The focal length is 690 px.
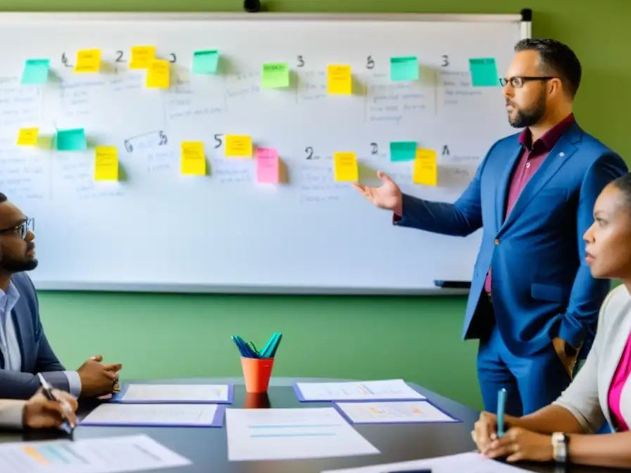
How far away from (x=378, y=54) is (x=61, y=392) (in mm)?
1921

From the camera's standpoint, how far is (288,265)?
279cm

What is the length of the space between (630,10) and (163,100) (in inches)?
77.1

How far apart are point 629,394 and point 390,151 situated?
1.70 meters

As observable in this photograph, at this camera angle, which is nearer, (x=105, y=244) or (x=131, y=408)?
(x=131, y=408)

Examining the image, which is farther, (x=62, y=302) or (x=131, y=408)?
(x=62, y=302)

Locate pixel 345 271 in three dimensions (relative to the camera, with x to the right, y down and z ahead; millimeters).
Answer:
(121, 142, 2788)

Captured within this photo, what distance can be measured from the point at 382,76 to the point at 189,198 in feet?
3.04

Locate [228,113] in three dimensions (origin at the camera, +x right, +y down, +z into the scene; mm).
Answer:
(-352, -501, 2799)

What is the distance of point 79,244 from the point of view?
9.25ft

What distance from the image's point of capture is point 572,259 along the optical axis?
2001 mm

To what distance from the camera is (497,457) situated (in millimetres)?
1107

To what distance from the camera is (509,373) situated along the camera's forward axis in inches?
80.5

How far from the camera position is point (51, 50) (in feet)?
9.29

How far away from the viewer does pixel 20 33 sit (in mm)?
2833

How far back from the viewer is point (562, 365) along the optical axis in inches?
75.9

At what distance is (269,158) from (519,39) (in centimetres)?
112

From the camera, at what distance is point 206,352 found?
2.80 meters

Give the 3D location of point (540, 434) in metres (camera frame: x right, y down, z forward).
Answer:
(0.37, 0.32, 1.13)

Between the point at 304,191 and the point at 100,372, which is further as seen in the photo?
the point at 304,191

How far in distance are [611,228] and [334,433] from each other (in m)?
0.63
